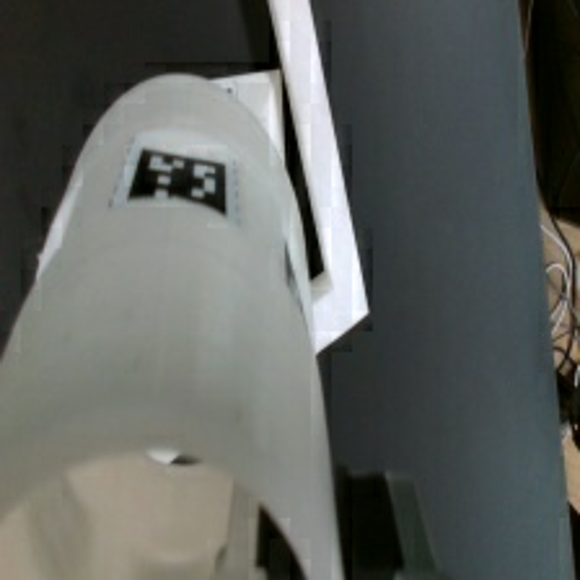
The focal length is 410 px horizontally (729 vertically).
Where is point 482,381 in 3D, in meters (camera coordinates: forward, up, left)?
(0.331, -0.044, -0.152)

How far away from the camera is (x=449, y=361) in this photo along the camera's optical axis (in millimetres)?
325

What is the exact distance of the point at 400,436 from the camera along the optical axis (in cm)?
32.8

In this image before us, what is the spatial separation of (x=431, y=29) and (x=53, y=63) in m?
0.25

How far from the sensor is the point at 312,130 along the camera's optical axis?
10.13 inches

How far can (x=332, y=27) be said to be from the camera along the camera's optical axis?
0.918 ft

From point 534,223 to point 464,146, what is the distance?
70 millimetres

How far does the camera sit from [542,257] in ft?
1.06

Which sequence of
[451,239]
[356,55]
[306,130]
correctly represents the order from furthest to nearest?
1. [451,239]
2. [356,55]
3. [306,130]

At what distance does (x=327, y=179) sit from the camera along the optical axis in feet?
0.86

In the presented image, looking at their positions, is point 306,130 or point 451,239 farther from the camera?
point 451,239

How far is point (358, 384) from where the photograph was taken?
31.8cm

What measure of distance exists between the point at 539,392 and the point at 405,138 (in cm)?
17.0

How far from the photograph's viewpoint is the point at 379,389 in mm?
320

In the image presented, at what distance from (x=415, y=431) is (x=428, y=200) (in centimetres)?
10.4

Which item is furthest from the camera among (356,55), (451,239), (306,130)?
(451,239)

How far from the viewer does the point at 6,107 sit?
0.26m

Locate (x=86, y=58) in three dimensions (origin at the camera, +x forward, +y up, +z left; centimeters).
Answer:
(26.3, 8.2, 13.3)

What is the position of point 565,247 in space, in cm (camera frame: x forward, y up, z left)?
(100.4, 5.3, -66.5)

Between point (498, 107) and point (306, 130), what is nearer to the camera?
point (306, 130)

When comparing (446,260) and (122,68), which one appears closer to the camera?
(122,68)

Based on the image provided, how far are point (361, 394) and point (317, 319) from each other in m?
0.07

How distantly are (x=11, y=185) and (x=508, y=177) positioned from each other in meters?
0.35
